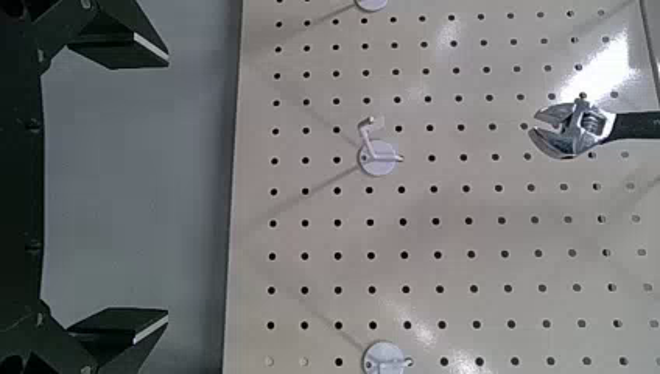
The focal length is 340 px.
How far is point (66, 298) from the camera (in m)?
0.33
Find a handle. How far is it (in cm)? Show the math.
Position in the image: (635, 125)
Edges: (632, 112), (634, 137)
Apparent size = √((634 − 632)² + (137 − 112)²) = 25 px
Real size ≈ 1.6 cm
Distance = focal length × real size ÷ apparent size = 340 × 1.6 ÷ 25 = 21.8 cm
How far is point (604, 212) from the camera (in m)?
0.29
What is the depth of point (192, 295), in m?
0.33
